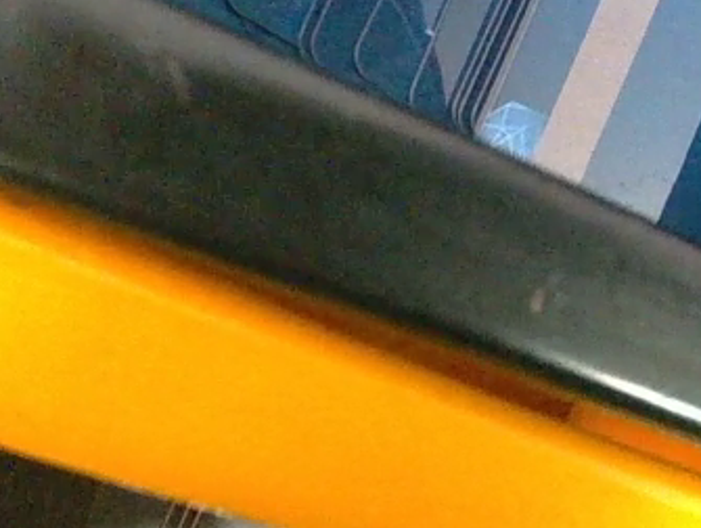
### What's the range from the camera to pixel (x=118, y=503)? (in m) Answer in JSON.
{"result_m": 0.104}

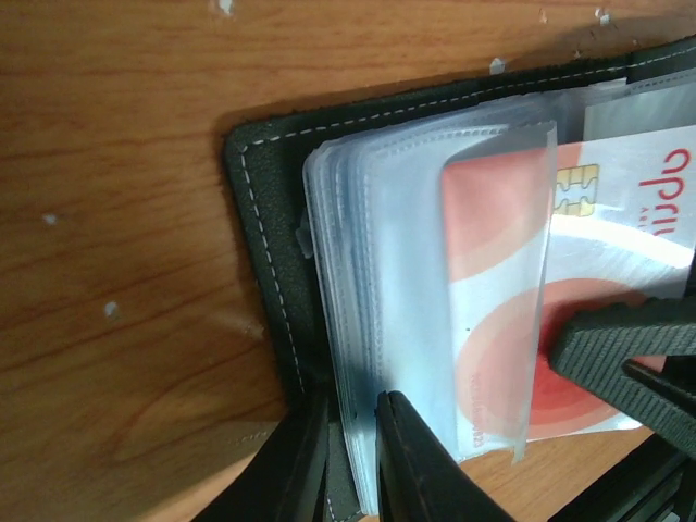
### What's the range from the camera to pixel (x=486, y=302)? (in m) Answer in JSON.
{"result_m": 0.094}

